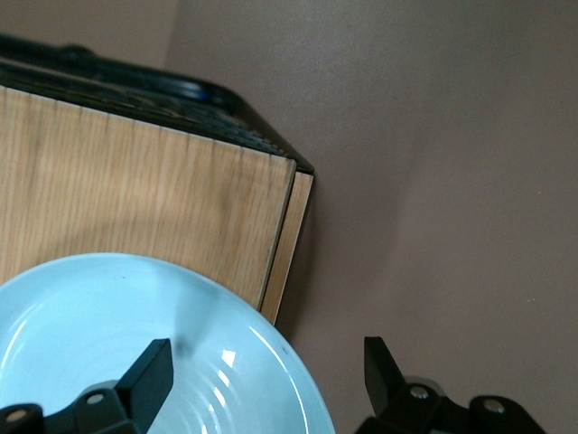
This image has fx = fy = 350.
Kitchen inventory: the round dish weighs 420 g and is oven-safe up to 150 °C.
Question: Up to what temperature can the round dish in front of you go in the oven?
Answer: 150 °C

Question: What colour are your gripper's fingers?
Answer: Black

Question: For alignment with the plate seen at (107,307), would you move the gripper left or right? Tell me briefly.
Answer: Left.

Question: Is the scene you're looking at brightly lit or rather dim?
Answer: Rather dim

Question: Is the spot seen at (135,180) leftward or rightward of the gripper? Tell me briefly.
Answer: Easy: left.

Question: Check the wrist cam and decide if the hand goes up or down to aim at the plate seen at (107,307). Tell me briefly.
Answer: Camera frame says up.

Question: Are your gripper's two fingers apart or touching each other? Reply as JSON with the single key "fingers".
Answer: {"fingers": "apart"}

